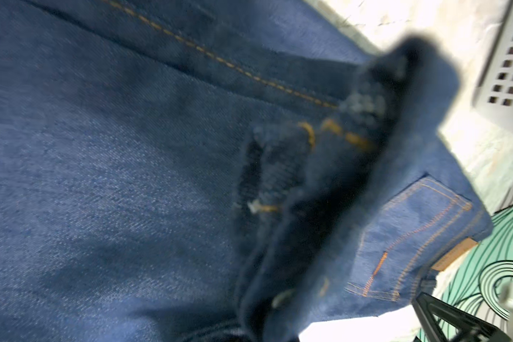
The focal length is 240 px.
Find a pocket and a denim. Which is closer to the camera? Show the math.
Pocket: at (409, 235), depth ≈ 28.0 cm
Denim: at (101, 98), depth ≈ 9.6 cm
Depths: 9.6 < 28.0
Answer: denim
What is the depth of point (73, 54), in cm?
8.8
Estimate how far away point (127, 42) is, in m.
0.095
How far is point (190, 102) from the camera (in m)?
0.112
